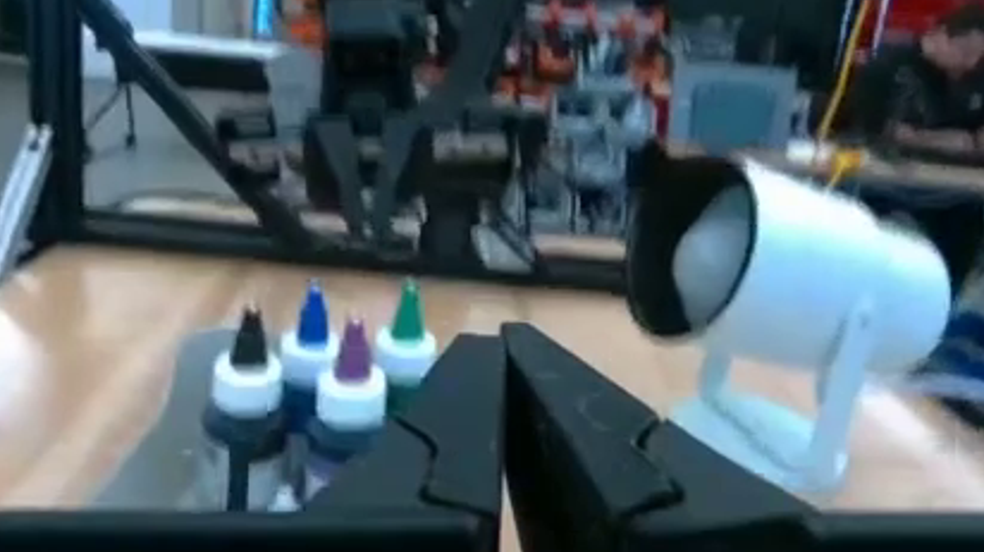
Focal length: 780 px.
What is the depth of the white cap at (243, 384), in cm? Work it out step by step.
Physical size ≈ 2.7 cm
Opposite edges: (213, 384), (280, 384)
Apparent size = 280 − 213 = 67 px
Distance from the camera = focal length × physical size / apparent size = 780 × 2.7 / 67 = 31.4 cm
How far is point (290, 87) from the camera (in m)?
2.712
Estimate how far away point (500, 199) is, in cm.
73.0
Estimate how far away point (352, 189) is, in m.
0.437
